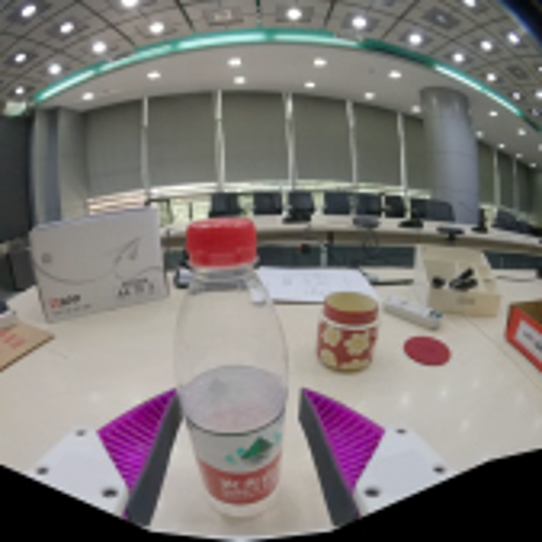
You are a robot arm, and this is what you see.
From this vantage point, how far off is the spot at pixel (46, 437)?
Maybe 0.198 metres.
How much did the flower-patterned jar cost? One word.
Unknown
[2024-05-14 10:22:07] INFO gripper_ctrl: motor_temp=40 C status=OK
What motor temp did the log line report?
40 C
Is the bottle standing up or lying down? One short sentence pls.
The bottle is standing upright.
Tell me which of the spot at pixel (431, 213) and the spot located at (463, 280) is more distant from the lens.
The farther one is the spot at pixel (431, 213).
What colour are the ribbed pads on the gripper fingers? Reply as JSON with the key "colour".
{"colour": "purple"}
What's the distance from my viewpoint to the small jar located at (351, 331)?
It's about 0.347 metres away.
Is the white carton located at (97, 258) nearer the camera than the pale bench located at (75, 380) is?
nope
